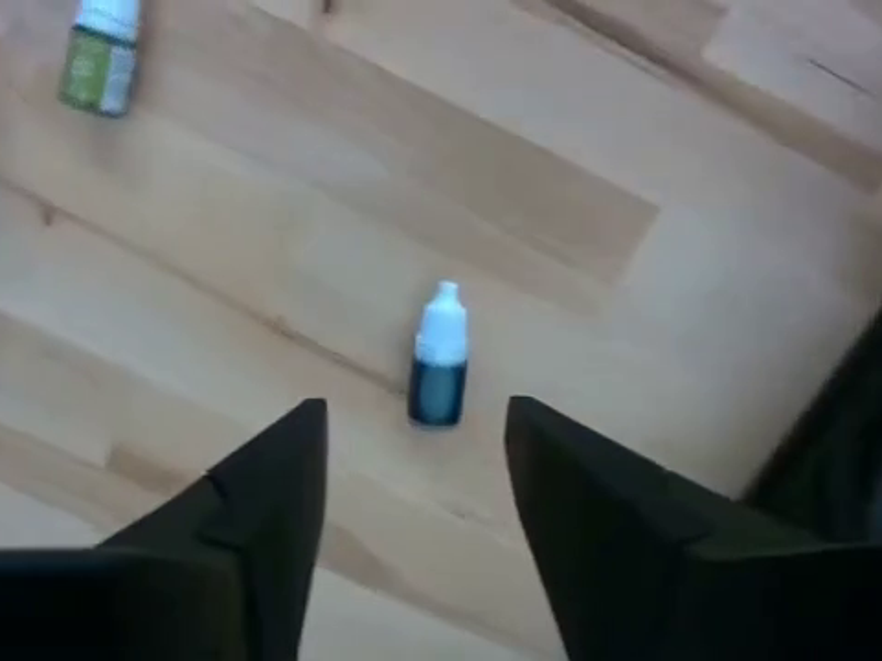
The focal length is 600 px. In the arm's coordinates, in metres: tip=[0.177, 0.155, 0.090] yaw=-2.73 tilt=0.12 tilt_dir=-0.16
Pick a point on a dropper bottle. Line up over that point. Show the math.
Dropper bottle: at (440, 347)
Where the gripper would land: (436, 303)
Error right in the image ≈ 0.002 m
Error up in the image ≈ -0.014 m
Image right, in the arm's axes = (cos(yaw), sin(yaw)) = (cos(-2.73), sin(-2.73)) = (-0.916, -0.400)
Image up, in the arm's axes = (-sin(yaw), cos(yaw)) = (0.400, -0.916)
Move = error right × image right + error up × image up = 0.002 × (-0.916, -0.400) + (-0.014) × (0.400, -0.916) = (-0.007, 0.012) m
Target = tip + move = (0.177, 0.155) + (-0.007, 0.012) = (0.170, 0.167) m
Length of the move = √((-0.007)² + 0.012²) = 0.014 m
Lined up before moving (within 0.02 m)? 0.014 < 0.02, so yes
